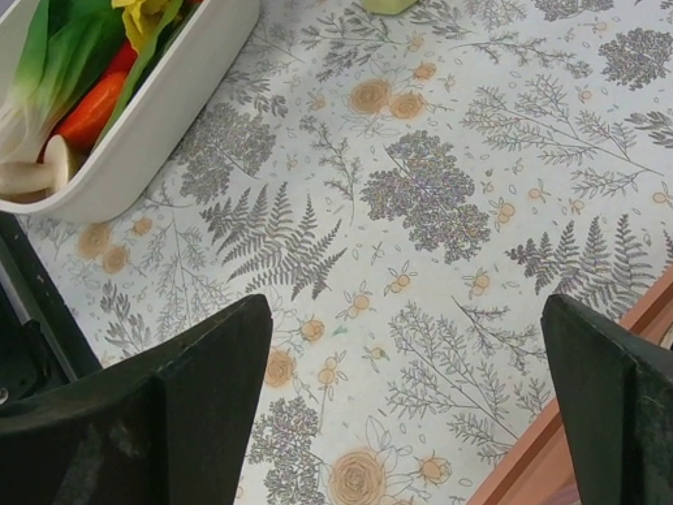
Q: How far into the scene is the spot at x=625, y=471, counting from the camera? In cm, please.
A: roughly 9.0 centimeters
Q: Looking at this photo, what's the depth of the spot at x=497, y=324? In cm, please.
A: roughly 38.7 centimeters
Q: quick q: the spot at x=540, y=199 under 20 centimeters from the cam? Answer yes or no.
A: no
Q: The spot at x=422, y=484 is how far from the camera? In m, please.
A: roughly 0.368 meters
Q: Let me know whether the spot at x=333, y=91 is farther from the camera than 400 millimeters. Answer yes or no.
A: yes
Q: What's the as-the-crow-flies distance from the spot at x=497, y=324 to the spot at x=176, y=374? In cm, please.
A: roughly 32.4 centimeters
